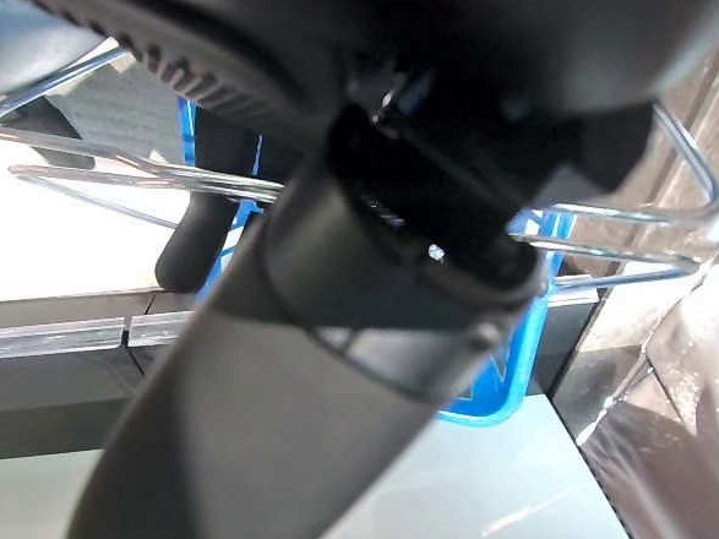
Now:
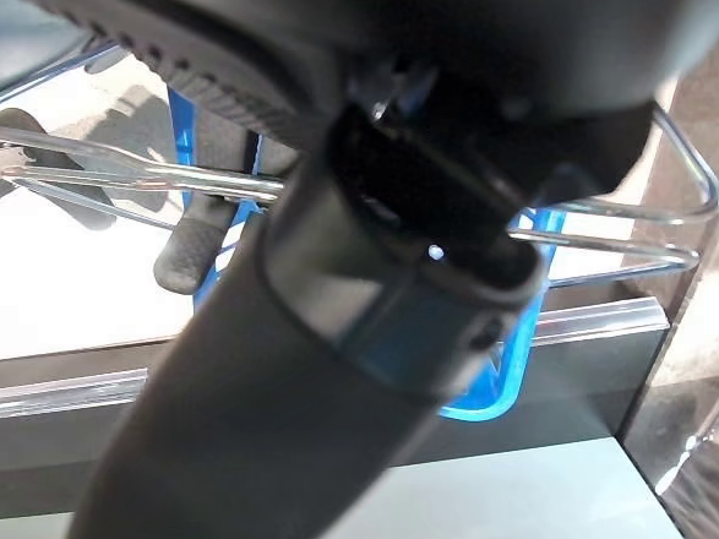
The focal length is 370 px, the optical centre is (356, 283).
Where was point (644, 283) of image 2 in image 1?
[582, 263]
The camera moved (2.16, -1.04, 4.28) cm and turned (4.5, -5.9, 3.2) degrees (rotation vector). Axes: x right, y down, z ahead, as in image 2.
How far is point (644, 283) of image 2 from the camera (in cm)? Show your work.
Same point in image 1: (582, 263)
Lens distortion: small
Corrected for the turn = (582, 263) rotated by (-4.5, 5.9, -3.2) degrees = (637, 277)
Parallax in x = 637 − 644 = -7 px, too small to triangulate
Estimated depth ≈ 53.8 cm
